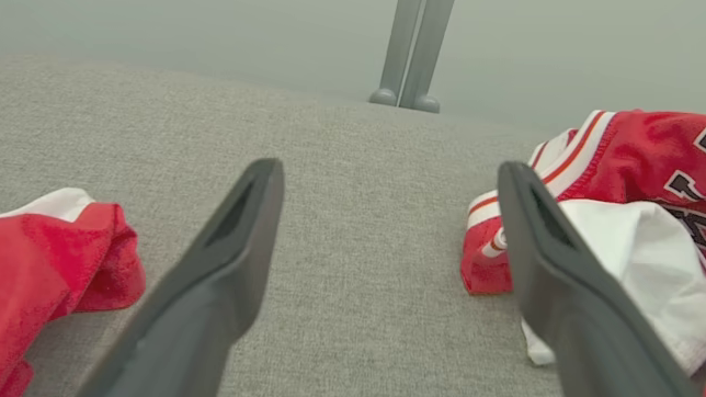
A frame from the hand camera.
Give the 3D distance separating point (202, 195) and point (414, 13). 52.3 cm
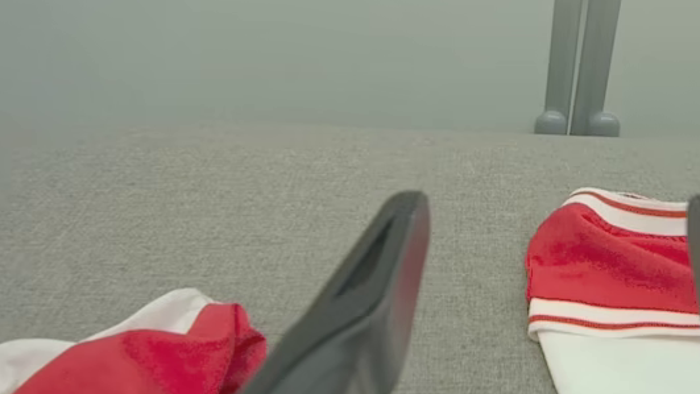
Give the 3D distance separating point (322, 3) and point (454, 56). 15.6 cm
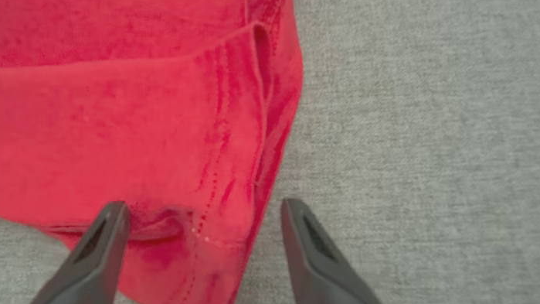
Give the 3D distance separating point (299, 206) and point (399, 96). 6.2 cm
